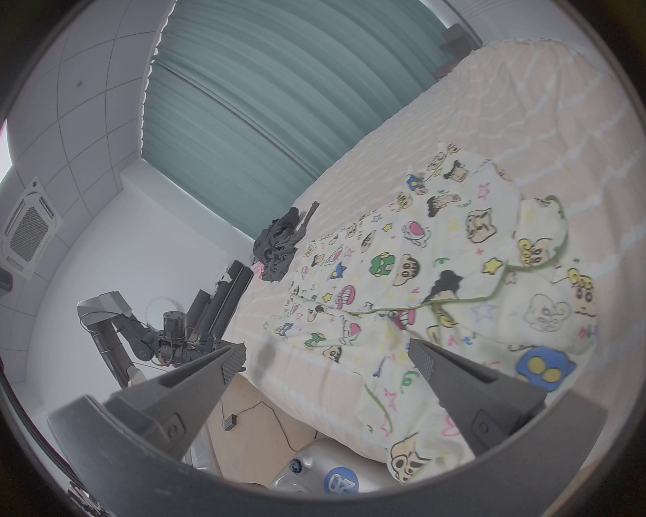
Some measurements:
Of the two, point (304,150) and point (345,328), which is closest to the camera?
point (345,328)
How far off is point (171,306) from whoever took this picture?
189 centimeters
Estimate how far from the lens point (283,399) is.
29 centimeters
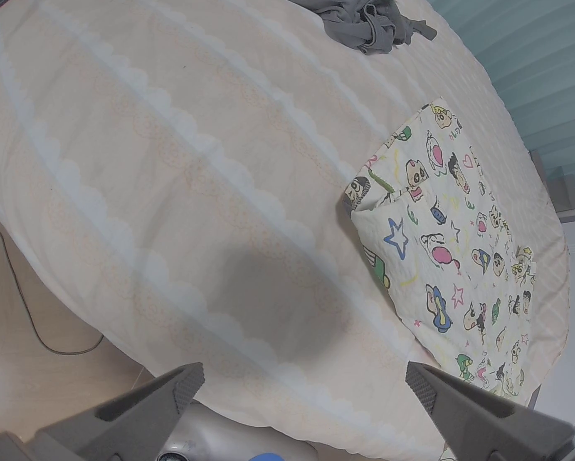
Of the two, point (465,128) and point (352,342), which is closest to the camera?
point (352,342)
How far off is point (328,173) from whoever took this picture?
17 centimeters
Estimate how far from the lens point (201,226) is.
13 centimeters
